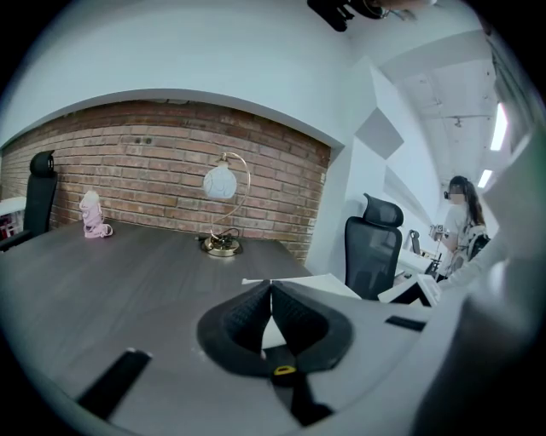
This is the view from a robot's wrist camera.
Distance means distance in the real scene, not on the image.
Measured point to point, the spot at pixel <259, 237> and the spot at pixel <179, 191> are 50.3 cm apart.
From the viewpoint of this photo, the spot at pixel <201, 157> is 56.2 cm away.
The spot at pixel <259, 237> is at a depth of 75.3 cm.
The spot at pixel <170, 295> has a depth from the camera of 22.8 cm.
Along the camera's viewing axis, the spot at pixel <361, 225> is 58.9 cm out.
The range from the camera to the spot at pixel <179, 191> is 56.0 cm.
